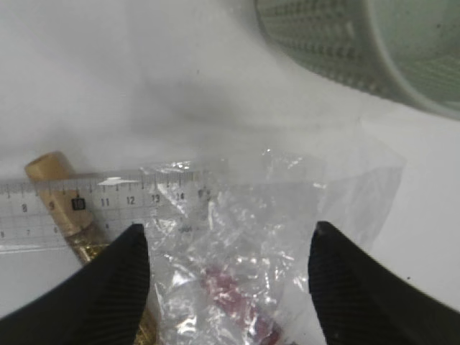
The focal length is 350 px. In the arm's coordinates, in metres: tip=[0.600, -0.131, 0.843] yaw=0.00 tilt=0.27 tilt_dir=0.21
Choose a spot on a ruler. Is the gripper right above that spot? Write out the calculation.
Ruler: at (122, 199)
Spot straight below the gripper: (208, 195)
Gap right in the image ~ -0.034 m
Gap up in the image ~ 0.000 m
Image right, in the arm's axes = (cos(yaw), sin(yaw)) = (cos(0.00), sin(0.00)) = (1.000, 0.000)
Image up, in the arm's axes = (-sin(yaw), cos(yaw)) = (0.000, 1.000)
Move = gap right * image right + gap up * image up = -0.034 * (1.000, 0.000) + 0.000 * (0.000, 1.000) = (-0.034, 0.000) m
Goal = tip + move = (0.600, -0.131) + (-0.034, 0.000) = (0.566, -0.131) m
Length of the move = sqrt((-0.034)**2 + 0.000**2) = 0.034 m
Lined up (within 0.02 m)? 0.034 >= 0.02, so no
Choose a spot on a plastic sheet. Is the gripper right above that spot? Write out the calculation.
Plastic sheet: at (228, 254)
Spot straight below the gripper: (208, 195)
Gap right in the image ~ 0.015 m
Gap up in the image ~ -0.046 m
Image right, in the arm's axes = (cos(yaw), sin(yaw)) = (cos(0.00), sin(0.00)) = (1.000, 0.000)
Image up, in the arm's axes = (-sin(yaw), cos(yaw)) = (0.000, 1.000)
Move = gap right * image right + gap up * image up = 0.015 * (1.000, 0.000) + (-0.046) * (0.000, 1.000) = (0.015, -0.046) m
Goal = tip + move = (0.600, -0.131) + (0.015, -0.046) = (0.615, -0.177) m
Length of the move = sqrt(0.015**2 + (-0.046)**2) = 0.048 m
Lined up (within 0.02 m)? 0.048 >= 0.02, so no
